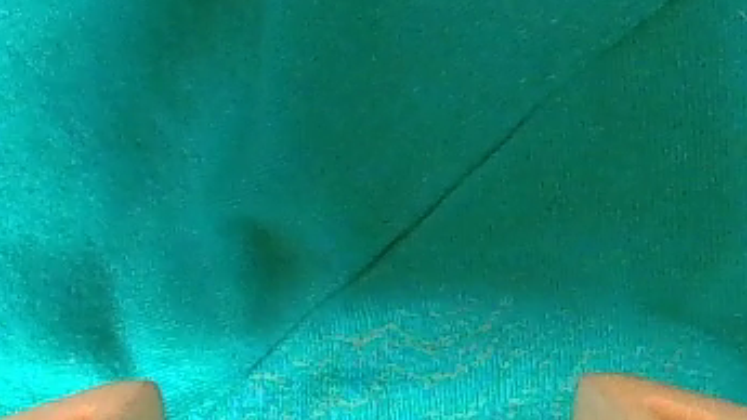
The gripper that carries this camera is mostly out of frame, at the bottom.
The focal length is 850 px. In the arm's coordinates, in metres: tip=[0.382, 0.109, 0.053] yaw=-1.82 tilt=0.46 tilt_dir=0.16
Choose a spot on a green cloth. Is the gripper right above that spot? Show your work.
Green cloth: pixel (553, 14)
Spot straight below the gripper: (403, 342)
Error right in the picture ≈ 0.021 m
Error up in the picture ≈ 0.046 m
Picture right, in the arm's axes = (cos(yaw), sin(yaw)) = (cos(-1.82), sin(-1.82)) = (-0.247, -0.969)
Picture up, in the arm's axes = (-sin(yaw), cos(yaw)) = (0.969, -0.247)
Move = error right · picture right + error up · picture up = 0.021 · (-0.247, -0.969) + 0.046 · (0.969, -0.247) = (0.039, -0.032) m
Goal = tip + move = (0.382, 0.109) + (0.039, -0.032) = (0.421, 0.077) m
Distance to move = √(0.039² + (-0.032)²) = 0.050 m
Lined up (within 0.02 m)? 0.050 ≥ 0.02, so no
